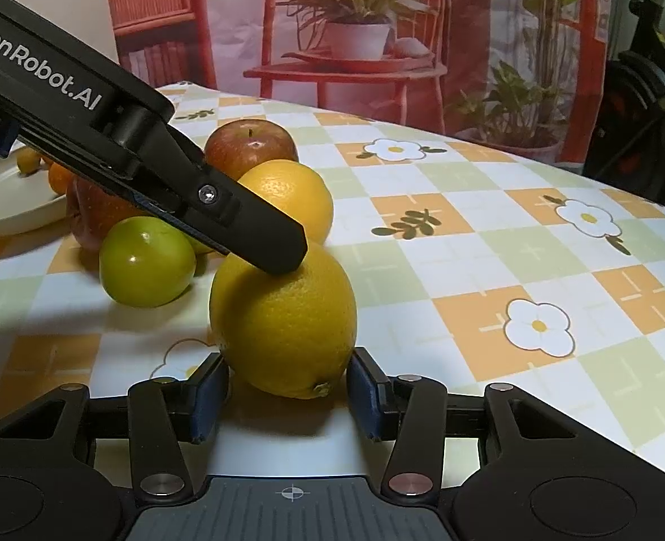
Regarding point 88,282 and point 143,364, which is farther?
point 88,282

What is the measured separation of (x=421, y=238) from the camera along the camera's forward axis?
262 millimetres

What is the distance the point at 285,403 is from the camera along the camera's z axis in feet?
0.54

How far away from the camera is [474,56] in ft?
2.94

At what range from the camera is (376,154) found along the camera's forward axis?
37.2 cm

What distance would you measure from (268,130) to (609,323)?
0.780 ft

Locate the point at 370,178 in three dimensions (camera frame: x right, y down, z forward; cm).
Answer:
(3.1, -7.2, 33.0)

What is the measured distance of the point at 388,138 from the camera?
40.3 centimetres

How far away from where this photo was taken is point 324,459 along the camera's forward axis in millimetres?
144

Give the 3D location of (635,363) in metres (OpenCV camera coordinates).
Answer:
(0.157, 0.048, 0.171)

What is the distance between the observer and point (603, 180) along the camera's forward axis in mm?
1105

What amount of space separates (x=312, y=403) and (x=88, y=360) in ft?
0.36

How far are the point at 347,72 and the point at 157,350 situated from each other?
864mm

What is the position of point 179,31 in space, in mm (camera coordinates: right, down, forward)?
(-319, -516, 757)

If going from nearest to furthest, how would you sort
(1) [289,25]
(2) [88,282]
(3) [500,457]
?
(3) [500,457]
(2) [88,282]
(1) [289,25]

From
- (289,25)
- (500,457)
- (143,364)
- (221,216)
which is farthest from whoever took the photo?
(289,25)

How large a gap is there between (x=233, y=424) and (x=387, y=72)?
925 millimetres

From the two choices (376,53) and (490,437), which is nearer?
(490,437)

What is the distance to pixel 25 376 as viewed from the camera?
0.539ft

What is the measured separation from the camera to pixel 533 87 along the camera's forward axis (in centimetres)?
95.8

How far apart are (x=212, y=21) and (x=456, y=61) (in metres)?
0.57

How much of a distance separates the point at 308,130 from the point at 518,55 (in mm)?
805

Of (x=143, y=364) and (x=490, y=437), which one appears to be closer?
(x=490, y=437)
